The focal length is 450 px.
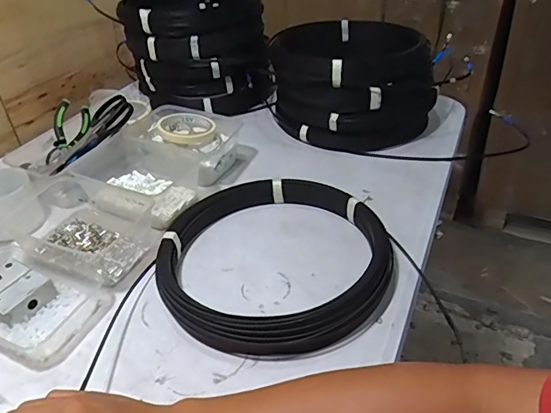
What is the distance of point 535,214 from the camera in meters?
1.56

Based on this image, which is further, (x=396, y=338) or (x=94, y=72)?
(x=94, y=72)

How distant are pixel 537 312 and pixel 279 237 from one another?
1.12 metres

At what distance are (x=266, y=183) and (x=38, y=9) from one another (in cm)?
69.3

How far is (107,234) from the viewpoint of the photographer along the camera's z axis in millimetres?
631

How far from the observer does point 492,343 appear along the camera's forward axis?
128.3 cm

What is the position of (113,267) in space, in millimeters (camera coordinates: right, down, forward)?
(-205, 78, 576)

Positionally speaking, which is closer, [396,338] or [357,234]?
[396,338]

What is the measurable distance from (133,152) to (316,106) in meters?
0.32

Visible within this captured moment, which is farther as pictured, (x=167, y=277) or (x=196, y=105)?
(x=196, y=105)

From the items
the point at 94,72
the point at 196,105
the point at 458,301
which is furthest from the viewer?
the point at 458,301

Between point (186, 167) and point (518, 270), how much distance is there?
124.8cm

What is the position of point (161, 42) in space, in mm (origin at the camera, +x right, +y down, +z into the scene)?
(-207, -297, 823)

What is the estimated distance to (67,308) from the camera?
53.9 cm

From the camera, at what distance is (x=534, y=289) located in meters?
1.43

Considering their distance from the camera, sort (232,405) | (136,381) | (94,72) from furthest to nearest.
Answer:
(94,72), (136,381), (232,405)

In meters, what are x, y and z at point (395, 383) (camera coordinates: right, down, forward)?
(0.096, 0.141, 0.362)

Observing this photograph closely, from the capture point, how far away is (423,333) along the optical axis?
1343mm

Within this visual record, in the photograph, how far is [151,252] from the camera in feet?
2.00

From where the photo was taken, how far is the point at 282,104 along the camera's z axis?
82.2 cm

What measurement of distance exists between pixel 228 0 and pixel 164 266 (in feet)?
2.14

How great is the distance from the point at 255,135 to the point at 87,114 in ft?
0.96

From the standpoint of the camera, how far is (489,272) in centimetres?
149.5
